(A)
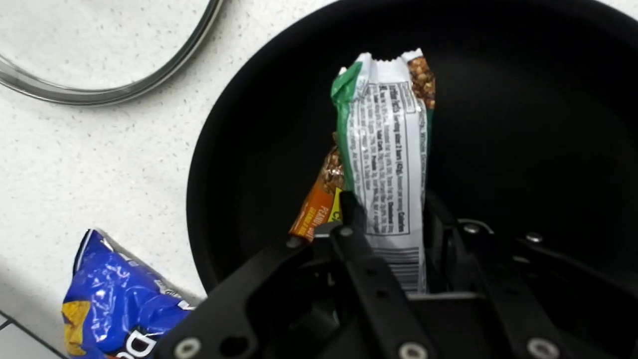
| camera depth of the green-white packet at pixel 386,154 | 14.7cm |
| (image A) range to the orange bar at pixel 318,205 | 23.1cm |
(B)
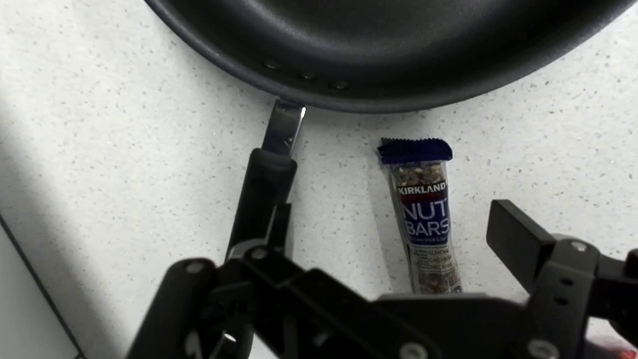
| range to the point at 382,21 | 21.2cm |
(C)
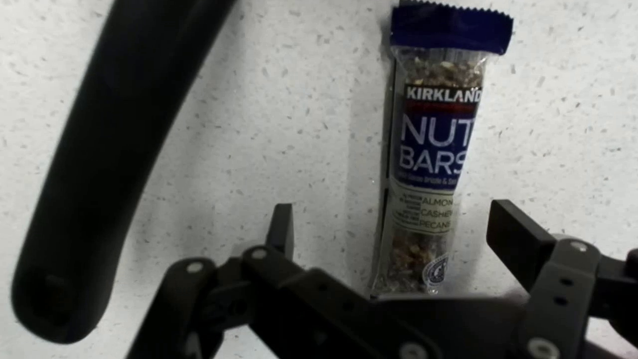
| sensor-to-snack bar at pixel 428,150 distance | 15.6cm |
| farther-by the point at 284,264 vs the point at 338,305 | 2.3cm |
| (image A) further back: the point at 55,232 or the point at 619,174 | The point at 55,232 |
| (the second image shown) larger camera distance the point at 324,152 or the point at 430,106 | The point at 324,152 |
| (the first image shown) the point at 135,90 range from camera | 25.3cm |
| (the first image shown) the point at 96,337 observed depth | 28.7cm |
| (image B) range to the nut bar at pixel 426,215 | 24.0cm |
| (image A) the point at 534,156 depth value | 21.6cm |
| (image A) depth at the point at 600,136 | 20.1cm |
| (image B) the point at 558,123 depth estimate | 22.3cm |
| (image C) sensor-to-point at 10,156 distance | 20.5cm |
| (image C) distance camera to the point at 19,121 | 19.5cm |
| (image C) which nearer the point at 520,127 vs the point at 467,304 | The point at 467,304 |
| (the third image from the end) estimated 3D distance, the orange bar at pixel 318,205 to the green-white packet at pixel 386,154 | 9.4cm |
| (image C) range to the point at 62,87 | 18.4cm |
